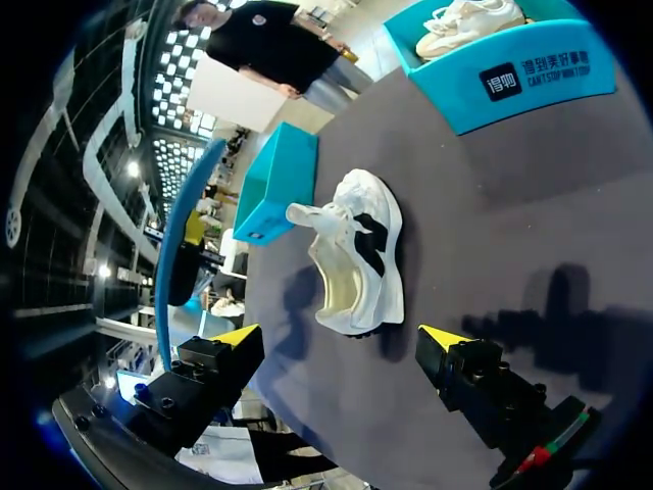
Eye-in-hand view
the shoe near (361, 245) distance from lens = 0.296 meters
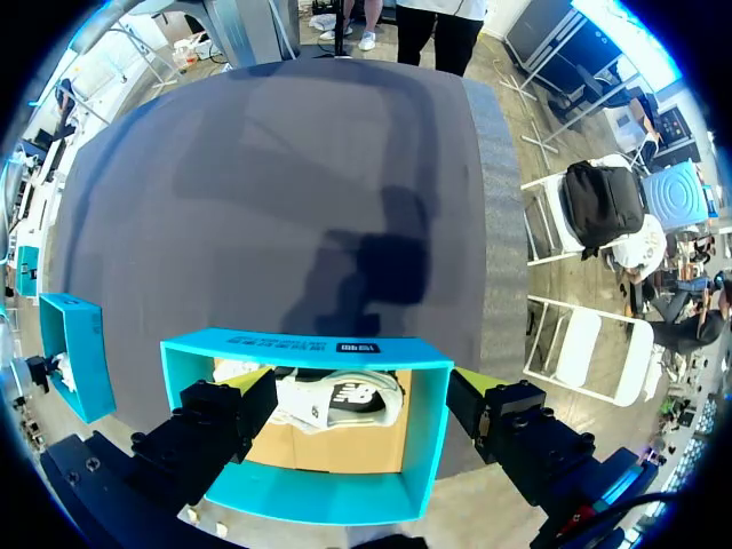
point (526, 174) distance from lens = 1.286 meters
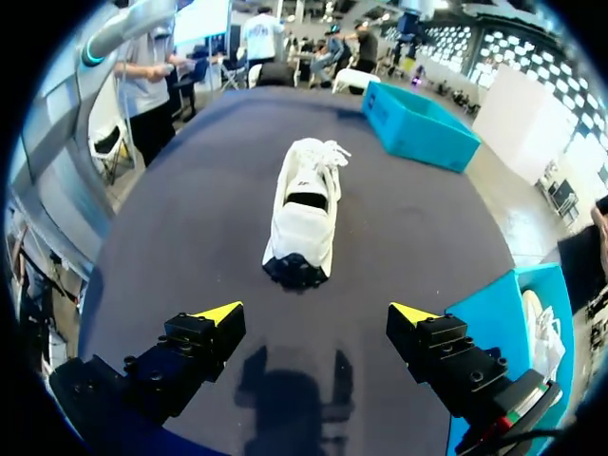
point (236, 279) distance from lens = 0.249 meters
